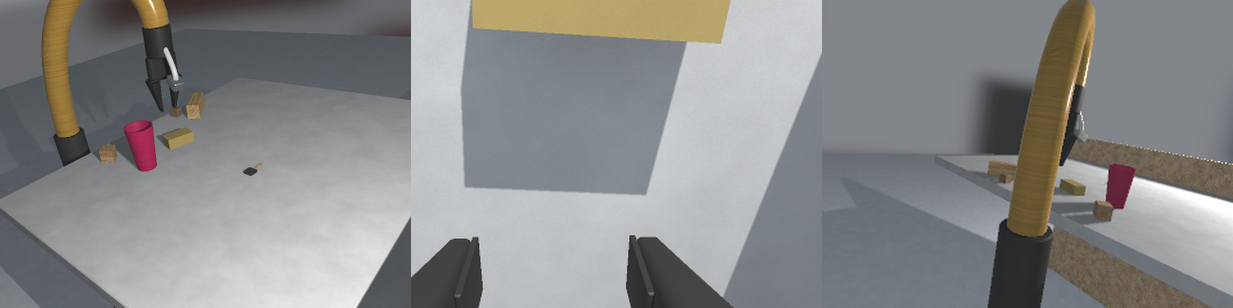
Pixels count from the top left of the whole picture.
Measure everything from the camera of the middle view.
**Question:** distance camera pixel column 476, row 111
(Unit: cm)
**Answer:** ~16 cm

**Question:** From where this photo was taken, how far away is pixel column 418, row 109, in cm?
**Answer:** ~15 cm

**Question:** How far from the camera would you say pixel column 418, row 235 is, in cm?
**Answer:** ~18 cm

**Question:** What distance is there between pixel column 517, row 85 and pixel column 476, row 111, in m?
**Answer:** ~0.02 m

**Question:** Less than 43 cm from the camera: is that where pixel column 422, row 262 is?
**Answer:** yes

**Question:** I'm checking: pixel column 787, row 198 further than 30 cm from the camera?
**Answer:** no

